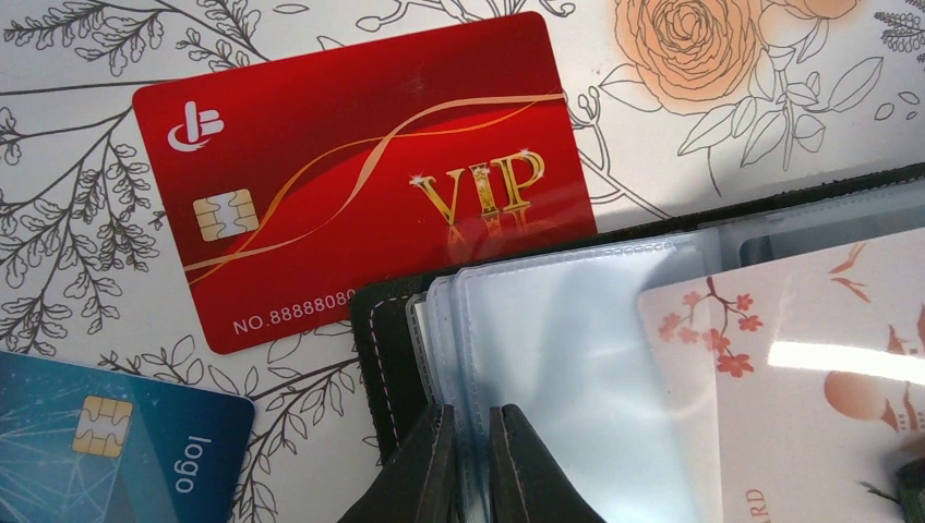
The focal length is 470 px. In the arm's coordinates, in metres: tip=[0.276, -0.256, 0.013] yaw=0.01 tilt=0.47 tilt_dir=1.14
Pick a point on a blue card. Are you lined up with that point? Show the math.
Blue card: pixel (123, 444)
Spot straight below the gripper: (472, 429)
Gap right in the picture ≈ -0.067 m
Gap up in the picture ≈ 0.000 m
Picture right, in the arm's axes = (cos(yaw), sin(yaw)) = (cos(0.01), sin(0.01)) = (1.000, 0.010)
Picture up, in the arm's axes = (-sin(yaw), cos(yaw)) = (-0.010, 1.000)
Move = gap right * picture right + gap up * picture up = -0.067 * (1.000, 0.010) + 0.000 * (-0.010, 1.000) = (-0.067, -0.001) m
Goal = tip + move = (0.276, -0.256) + (-0.067, -0.001) = (0.209, -0.257) m
Distance to move = sqrt((-0.067)^2 + (-0.001)^2) = 0.067 m
Lined up (within 0.02 m)? 0.067 >= 0.02, so no
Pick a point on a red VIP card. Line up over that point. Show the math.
Red VIP card: pixel (364, 163)
Spot straight below the gripper: (472, 429)
Gap right in the picture ≈ -0.020 m
Gap up in the picture ≈ 0.054 m
Picture right, in the arm's axes = (cos(yaw), sin(yaw)) = (cos(0.01), sin(0.01)) = (1.000, 0.010)
Picture up, in the arm's axes = (-sin(yaw), cos(yaw)) = (-0.010, 1.000)
Move = gap right * picture right + gap up * picture up = -0.020 * (1.000, 0.010) + 0.054 * (-0.010, 1.000) = (-0.021, 0.054) m
Goal = tip + move = (0.276, -0.256) + (-0.021, 0.054) = (0.255, -0.202) m
Distance to move = sqrt((-0.021)^2 + 0.054^2) = 0.058 m
Already lined up (within 0.02 m)? 0.058 >= 0.02, so no
